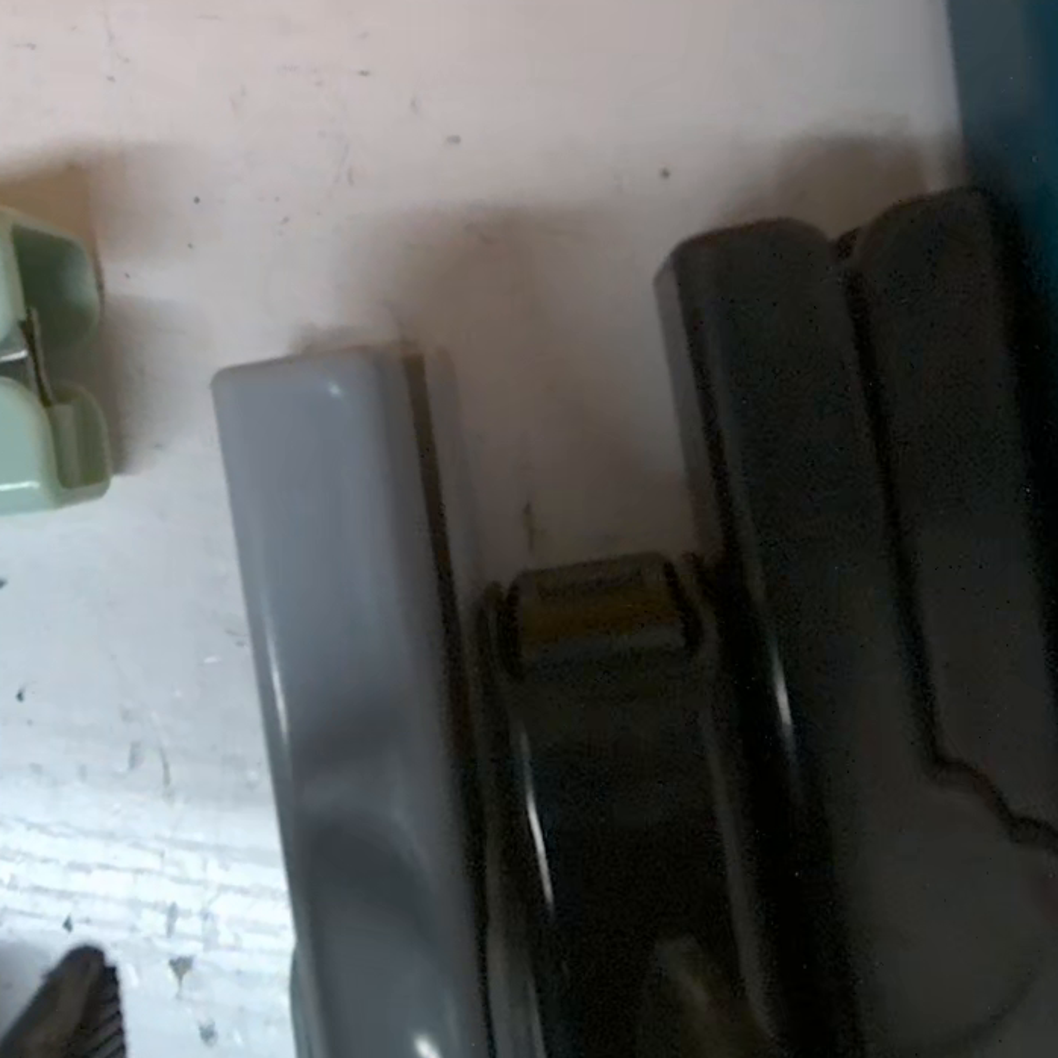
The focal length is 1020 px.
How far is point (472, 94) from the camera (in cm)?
14.4
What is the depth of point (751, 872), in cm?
10.9
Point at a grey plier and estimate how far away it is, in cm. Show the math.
Pixel: (352, 625)
Opposite edges: (284, 862), (467, 839)
Span in pixels = √((467 - 284)² + (862 - 839)²) = 184 px
Real span ≈ 2.0 cm
Depth = focal length × real span / span in pixels = 1020 × 2.0 / 184 = 11.1 cm
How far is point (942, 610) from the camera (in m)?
0.11
